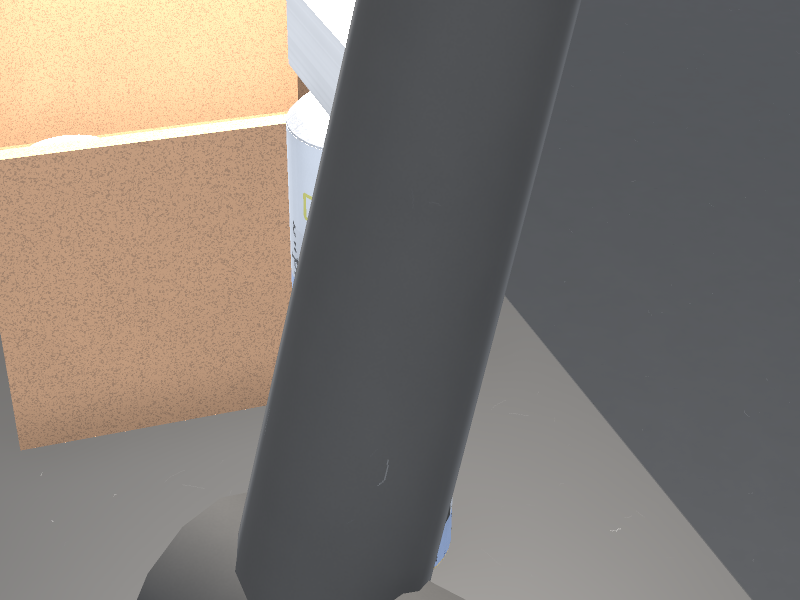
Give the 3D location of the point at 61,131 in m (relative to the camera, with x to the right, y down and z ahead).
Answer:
(-0.255, -0.127, 1.051)

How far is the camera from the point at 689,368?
2.455 meters

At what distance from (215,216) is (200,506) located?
0.147 meters

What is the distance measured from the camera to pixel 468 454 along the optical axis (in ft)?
2.441

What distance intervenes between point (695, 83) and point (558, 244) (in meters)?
0.920

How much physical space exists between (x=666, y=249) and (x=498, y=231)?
8.209 feet

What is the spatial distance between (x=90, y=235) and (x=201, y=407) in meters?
0.126

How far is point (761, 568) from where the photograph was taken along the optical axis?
2.028m

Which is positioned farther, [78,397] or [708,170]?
[708,170]

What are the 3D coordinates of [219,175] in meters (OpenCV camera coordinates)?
(-0.090, -0.062, 0.696)

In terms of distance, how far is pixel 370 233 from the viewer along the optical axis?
0.352 meters

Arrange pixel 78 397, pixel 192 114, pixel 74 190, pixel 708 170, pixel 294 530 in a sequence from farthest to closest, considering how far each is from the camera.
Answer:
pixel 708 170 > pixel 192 114 > pixel 78 397 > pixel 74 190 > pixel 294 530

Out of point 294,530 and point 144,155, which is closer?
point 294,530

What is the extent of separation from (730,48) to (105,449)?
3230 mm

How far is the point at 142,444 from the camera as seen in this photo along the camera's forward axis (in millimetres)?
748

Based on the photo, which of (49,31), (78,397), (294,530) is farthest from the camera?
(49,31)

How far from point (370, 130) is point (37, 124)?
747 millimetres

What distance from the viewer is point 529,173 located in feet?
1.188

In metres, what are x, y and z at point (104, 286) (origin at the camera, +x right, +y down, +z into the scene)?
(-0.150, -0.007, 0.708)

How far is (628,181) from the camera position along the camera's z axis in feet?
10.027

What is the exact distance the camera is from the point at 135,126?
1068 millimetres

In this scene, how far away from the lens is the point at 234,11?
3.431ft

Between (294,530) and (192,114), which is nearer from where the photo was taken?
(294,530)
